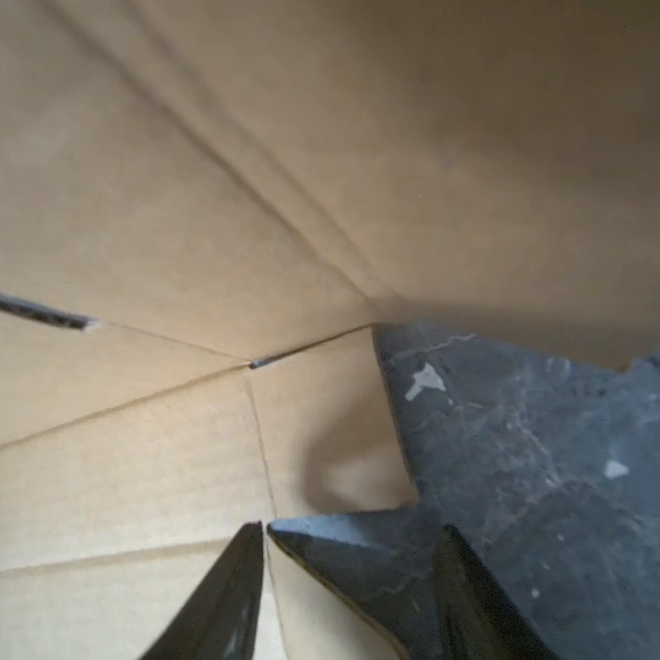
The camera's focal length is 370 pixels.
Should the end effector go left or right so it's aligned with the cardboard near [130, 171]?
left
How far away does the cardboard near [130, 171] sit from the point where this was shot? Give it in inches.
1.7
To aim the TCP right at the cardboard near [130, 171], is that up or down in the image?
up
